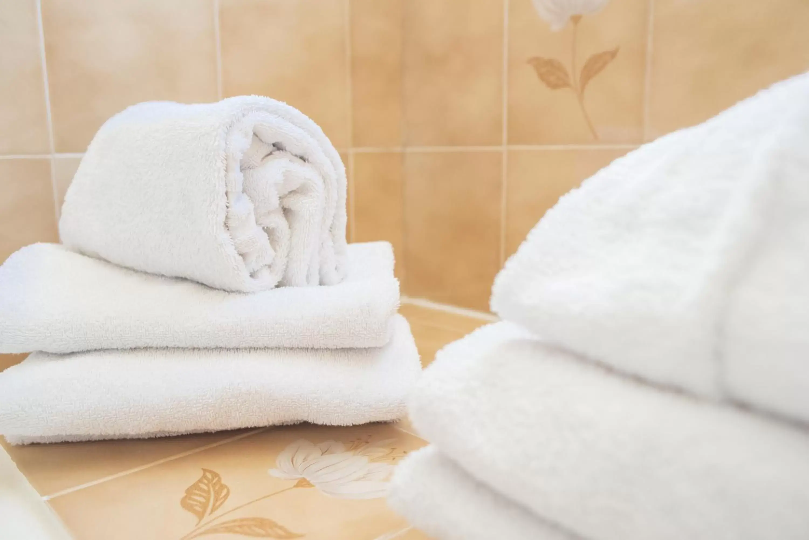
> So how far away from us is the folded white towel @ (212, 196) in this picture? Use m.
About 0.592 m
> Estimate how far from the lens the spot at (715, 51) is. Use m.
About 0.764 m
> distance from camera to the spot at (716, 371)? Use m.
About 0.348 m
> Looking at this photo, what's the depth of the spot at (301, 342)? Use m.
About 0.603 m
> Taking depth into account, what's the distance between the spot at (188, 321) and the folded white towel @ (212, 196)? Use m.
About 0.097 m
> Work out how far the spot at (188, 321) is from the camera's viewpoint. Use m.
About 0.598 m
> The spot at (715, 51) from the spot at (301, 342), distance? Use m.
About 0.492 m
